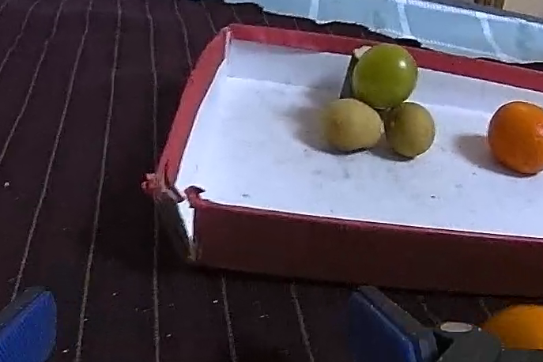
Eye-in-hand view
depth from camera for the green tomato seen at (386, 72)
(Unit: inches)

Roughly 11.2 in

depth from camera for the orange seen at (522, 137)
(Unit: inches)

Roughly 11.0 in

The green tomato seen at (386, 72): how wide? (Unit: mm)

Roughly 32 mm

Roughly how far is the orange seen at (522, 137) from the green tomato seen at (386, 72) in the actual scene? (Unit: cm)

Roughly 8.3 cm

